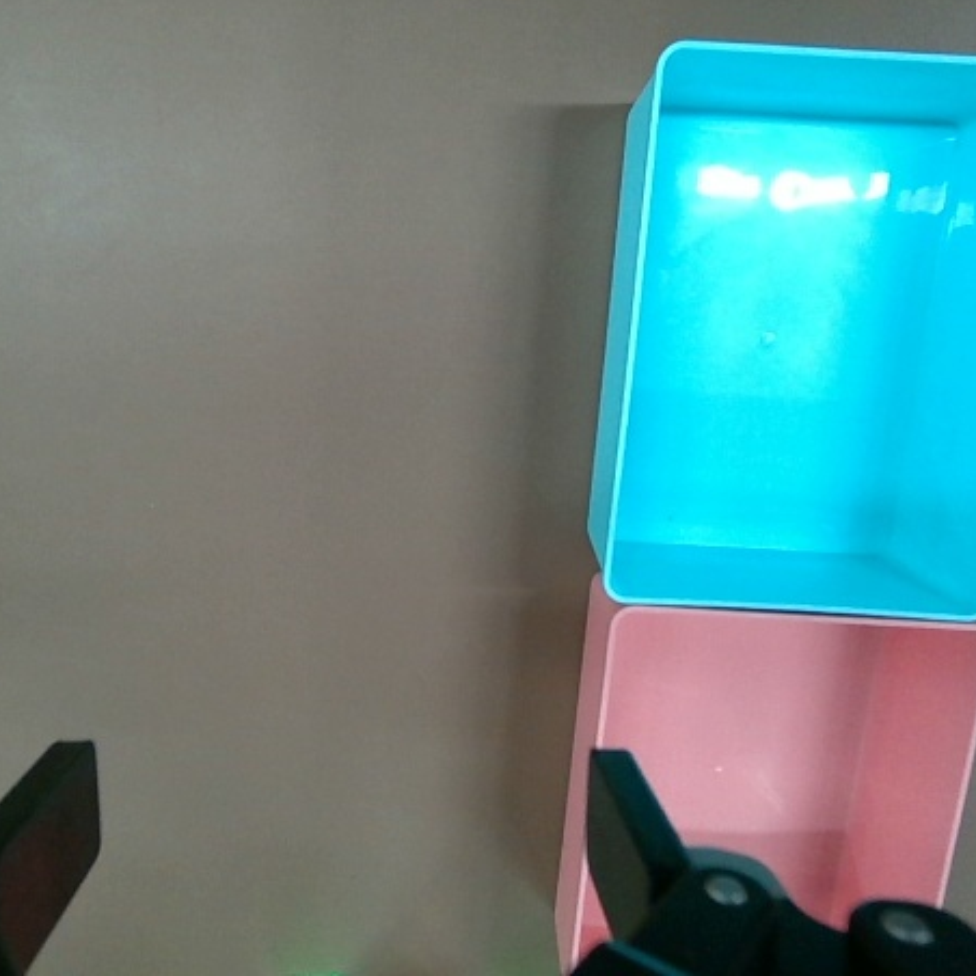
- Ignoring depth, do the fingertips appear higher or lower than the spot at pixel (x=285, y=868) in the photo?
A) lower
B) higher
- B
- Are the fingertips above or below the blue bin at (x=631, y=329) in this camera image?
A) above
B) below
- B
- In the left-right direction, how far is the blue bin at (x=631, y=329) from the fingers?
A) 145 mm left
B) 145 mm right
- B
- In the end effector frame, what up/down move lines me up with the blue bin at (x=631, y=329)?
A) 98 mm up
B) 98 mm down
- A
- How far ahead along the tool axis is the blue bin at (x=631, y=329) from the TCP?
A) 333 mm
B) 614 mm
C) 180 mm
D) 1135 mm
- A
